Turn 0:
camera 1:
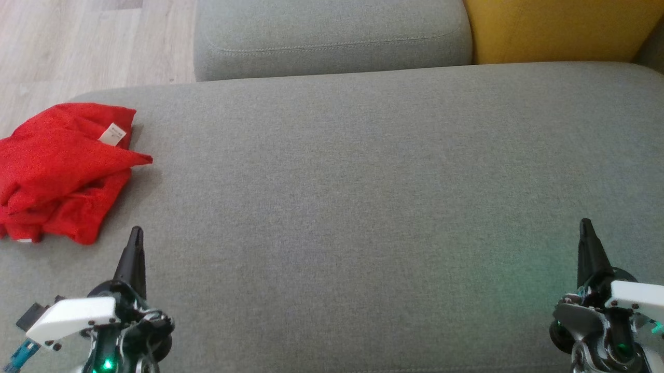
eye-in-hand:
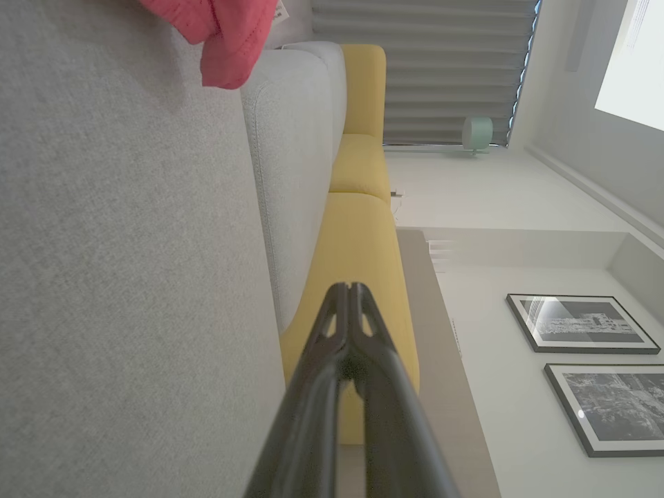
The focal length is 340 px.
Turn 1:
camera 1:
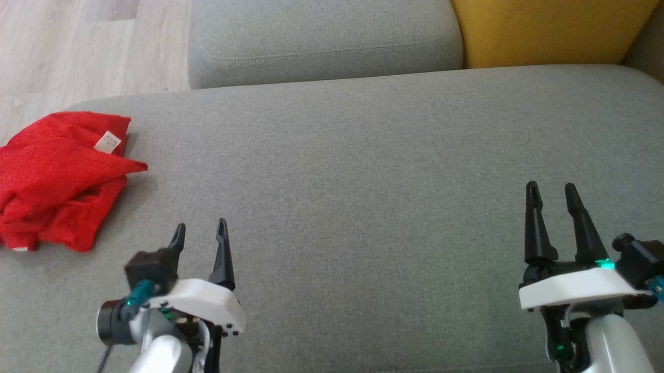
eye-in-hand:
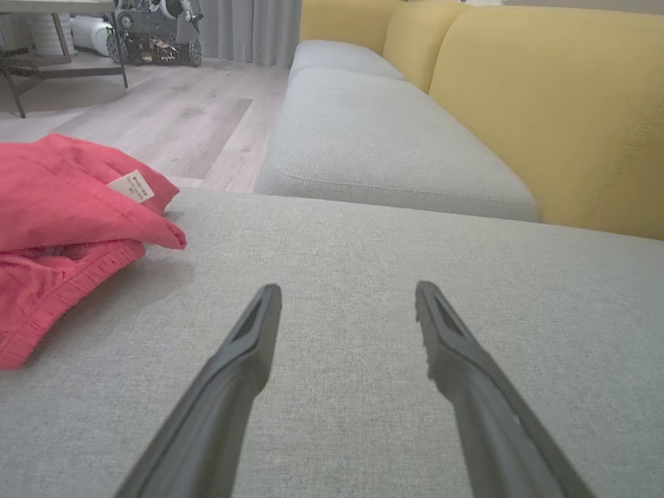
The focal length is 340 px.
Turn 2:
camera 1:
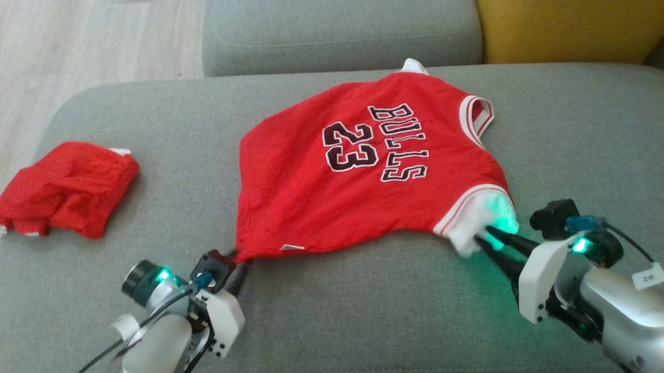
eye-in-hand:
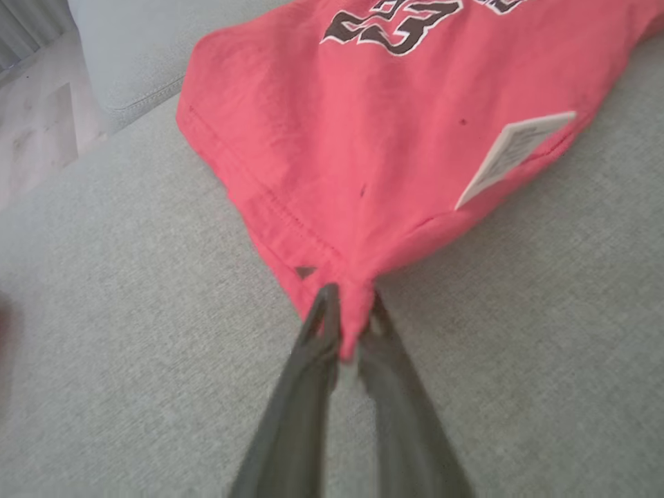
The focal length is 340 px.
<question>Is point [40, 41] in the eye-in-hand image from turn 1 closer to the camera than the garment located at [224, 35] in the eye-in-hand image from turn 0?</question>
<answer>no</answer>
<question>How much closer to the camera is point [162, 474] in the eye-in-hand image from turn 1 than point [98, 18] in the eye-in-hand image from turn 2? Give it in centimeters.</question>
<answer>70.3 centimeters</answer>
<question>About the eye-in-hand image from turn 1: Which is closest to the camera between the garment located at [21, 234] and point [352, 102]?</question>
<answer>the garment located at [21, 234]</answer>
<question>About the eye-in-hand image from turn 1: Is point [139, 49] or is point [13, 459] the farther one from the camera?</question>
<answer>point [139, 49]</answer>
